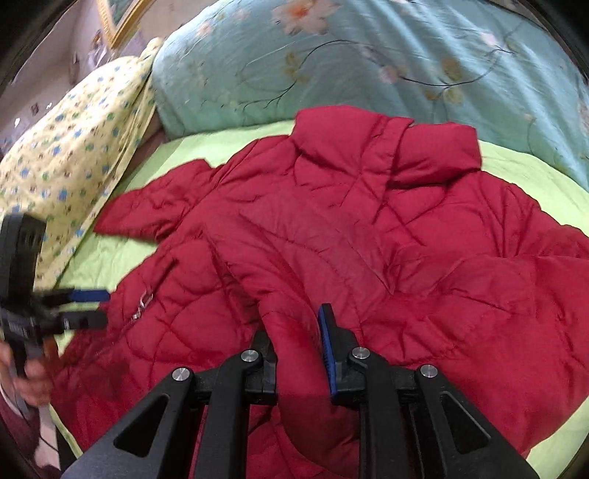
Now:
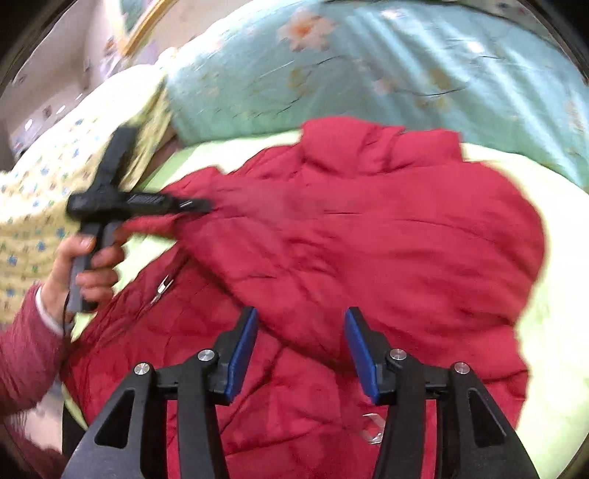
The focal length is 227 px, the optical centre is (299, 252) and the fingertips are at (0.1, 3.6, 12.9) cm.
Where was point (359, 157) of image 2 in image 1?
[363, 151]
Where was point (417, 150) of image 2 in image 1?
[429, 146]
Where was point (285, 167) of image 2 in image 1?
[277, 162]
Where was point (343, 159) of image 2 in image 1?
[345, 154]
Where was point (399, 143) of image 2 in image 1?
[408, 137]
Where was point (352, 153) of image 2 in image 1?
[355, 147]
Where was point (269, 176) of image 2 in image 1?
[260, 172]
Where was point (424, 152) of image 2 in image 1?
[438, 149]
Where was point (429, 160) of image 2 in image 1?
[444, 159]
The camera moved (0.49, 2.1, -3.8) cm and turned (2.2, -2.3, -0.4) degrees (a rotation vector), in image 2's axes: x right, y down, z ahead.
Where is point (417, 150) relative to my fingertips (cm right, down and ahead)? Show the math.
In image 1: (429, 146)
Lens distortion: too large to triangulate
Depth by eye ≈ 24.7 cm
Right of the camera ≈ 15.6 cm
Down from the camera ≈ -13.4 cm
From the fingertips = (right, down, depth) - fingertips = (15.6, -13.4, 24.7) - (0.1, 3.6, 12.9) = (15.5, -17.0, 11.8) cm
Between the fingers? no
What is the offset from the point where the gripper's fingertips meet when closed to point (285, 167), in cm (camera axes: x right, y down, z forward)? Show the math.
In image 1: (277, 162)
Lens distortion: small
Corrected for the turn = (277, 162) rotated by (-2.2, 2.3, 0.4) degrees = (287, 172)
Parallax in y = 172 - 167 = 5 px, too small to triangulate
Depth by eye ≈ 33.3 cm
Right of the camera ≈ -2.1 cm
Down from the camera ≈ -13.1 cm
From the fingertips = (right, down, depth) - fingertips = (-2.1, -13.1, 33.3) - (0.1, 3.6, 12.9) = (-2.2, -16.7, 20.4) cm
Between the fingers? no
